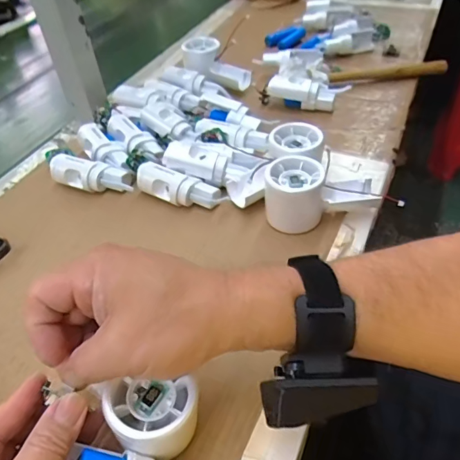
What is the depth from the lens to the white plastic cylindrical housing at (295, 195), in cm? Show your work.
Edge pixels: (294, 155), (294, 234)
True span parallel to the image plane ≈ 8.0 cm
Span in pixels = 234 - 155 = 79 px
Focal length ≈ 430 px
Depth = focal length · true span / span in pixels = 430 · 8.0 / 79 = 43.5 cm
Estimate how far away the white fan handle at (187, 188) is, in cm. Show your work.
Edge pixels: (138, 166), (228, 200)
True span parallel to the image plane ≈ 10.6 cm
Span in pixels = √((228 - 138)² + (200 - 166)²) = 96 px
Depth = focal length · true span / span in pixels = 430 · 10.6 / 96 = 47.5 cm
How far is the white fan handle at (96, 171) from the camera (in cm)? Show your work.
Edge pixels: (49, 167), (132, 185)
True span parallel to the image plane ≈ 9.8 cm
Span in pixels = √((132 - 49)² + (185 - 167)²) = 85 px
Depth = focal length · true span / span in pixels = 430 · 9.8 / 85 = 49.6 cm
